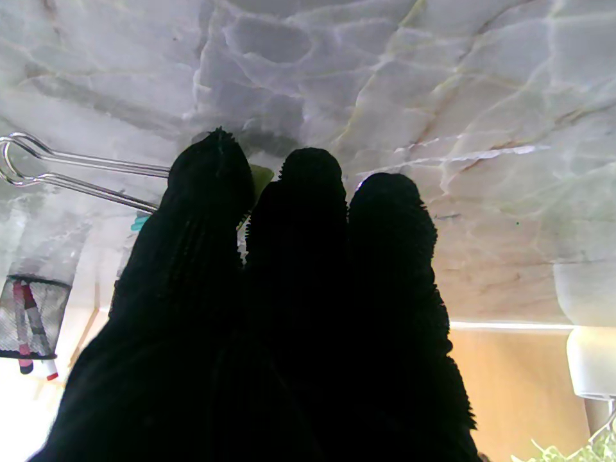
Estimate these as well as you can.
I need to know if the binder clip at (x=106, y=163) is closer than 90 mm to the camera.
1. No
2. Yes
1
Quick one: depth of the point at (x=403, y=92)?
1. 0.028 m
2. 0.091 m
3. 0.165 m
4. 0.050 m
2
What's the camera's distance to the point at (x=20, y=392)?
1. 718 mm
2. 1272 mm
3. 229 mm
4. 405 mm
1
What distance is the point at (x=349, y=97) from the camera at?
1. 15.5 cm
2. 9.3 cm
2
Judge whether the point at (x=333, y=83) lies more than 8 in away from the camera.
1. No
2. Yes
1
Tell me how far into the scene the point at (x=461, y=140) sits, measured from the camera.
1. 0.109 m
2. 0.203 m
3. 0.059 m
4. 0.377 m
1
